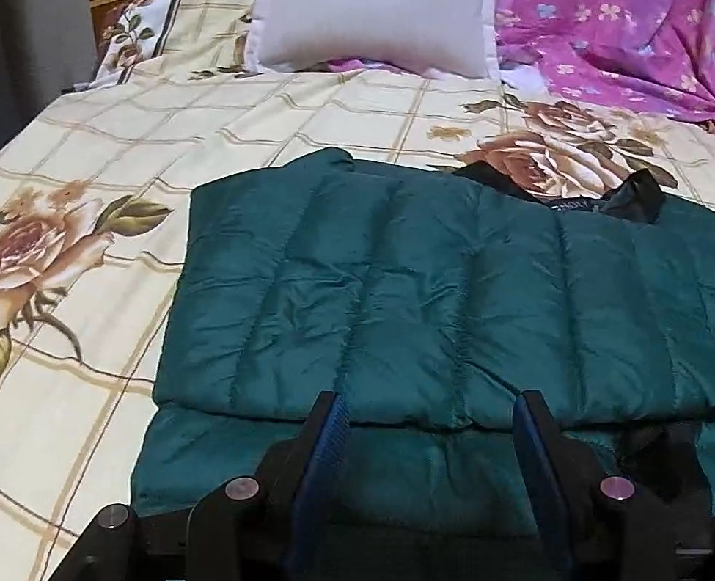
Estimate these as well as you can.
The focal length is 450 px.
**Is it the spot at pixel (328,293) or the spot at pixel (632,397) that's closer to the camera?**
The spot at pixel (632,397) is the nearer one.

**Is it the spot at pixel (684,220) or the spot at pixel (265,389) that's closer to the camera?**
The spot at pixel (265,389) is the nearer one.

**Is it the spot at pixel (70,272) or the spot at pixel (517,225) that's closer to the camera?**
The spot at pixel (517,225) is the nearer one.

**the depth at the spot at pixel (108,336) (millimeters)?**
About 260 millimeters from the camera.

